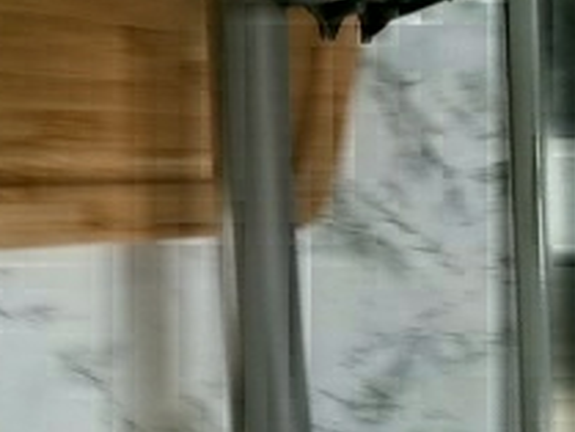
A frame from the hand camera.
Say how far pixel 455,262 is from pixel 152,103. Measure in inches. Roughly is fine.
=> roughly 6 inches
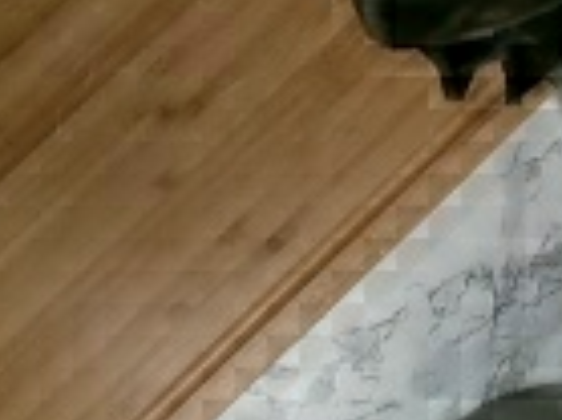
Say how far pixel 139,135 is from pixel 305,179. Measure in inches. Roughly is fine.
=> roughly 3 inches
